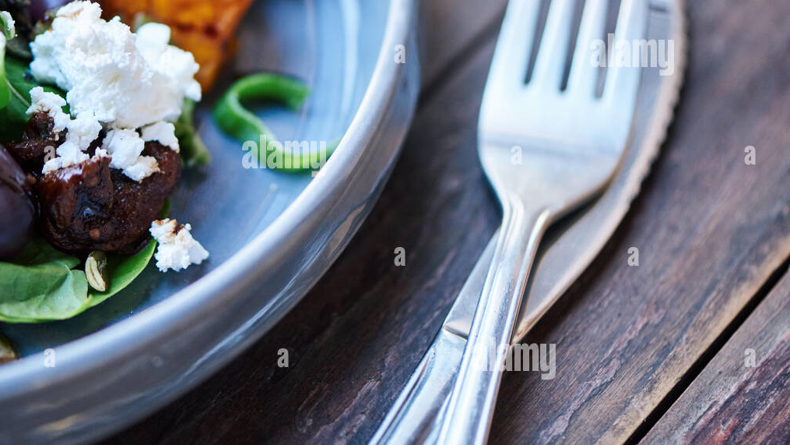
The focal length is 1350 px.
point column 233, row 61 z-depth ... 26.8 cm.
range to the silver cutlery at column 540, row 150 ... 25.6 cm.
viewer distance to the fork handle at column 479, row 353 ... 22.5 cm.
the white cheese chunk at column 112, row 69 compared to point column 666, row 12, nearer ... The white cheese chunk at column 112, row 69.
